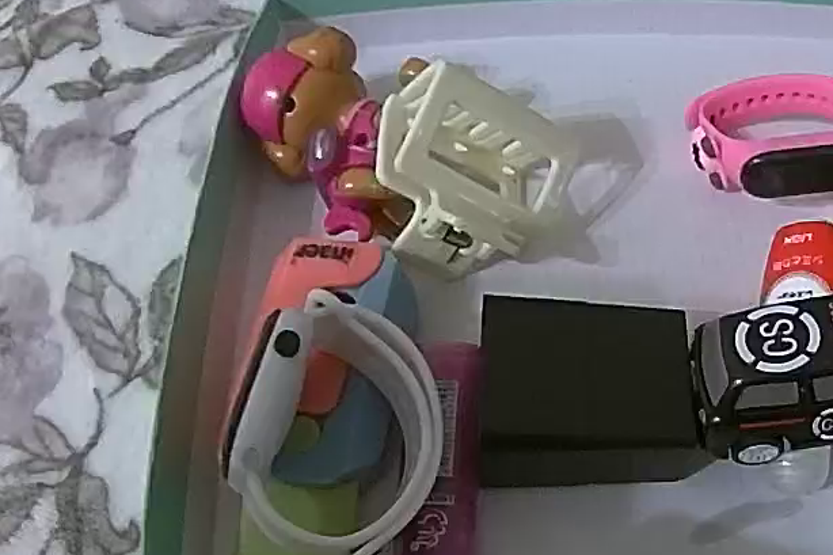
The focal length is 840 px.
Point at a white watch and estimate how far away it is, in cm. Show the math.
Pixel: (371, 342)
Endpoints: (248, 372), (426, 498)
Size in the image = √((426 − 248)² + (498 − 372)²) = 218 px
True size ≈ 4.7 cm
Distance from the camera = focal length × true size ÷ size in the image = 840 × 4.7 ÷ 218 = 18.1 cm
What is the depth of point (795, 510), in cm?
20.8
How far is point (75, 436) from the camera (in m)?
0.226
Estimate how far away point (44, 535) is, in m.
0.211
